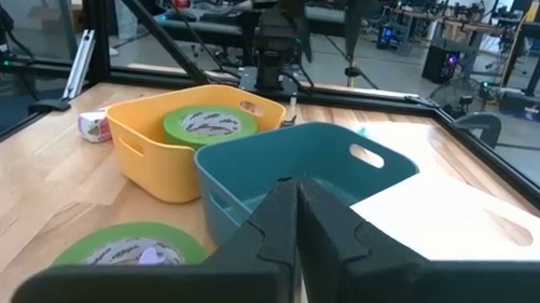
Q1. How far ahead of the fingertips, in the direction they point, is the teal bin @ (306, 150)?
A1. Roughly 12.1 in ahead of the tips.

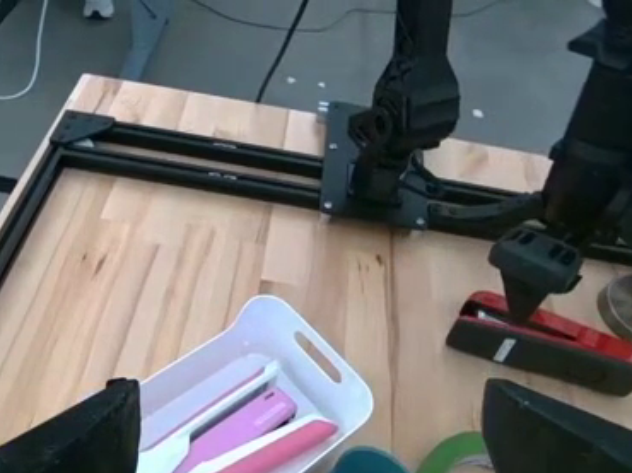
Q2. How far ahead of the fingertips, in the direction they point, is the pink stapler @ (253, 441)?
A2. Roughly 11.3 in ahead of the tips.

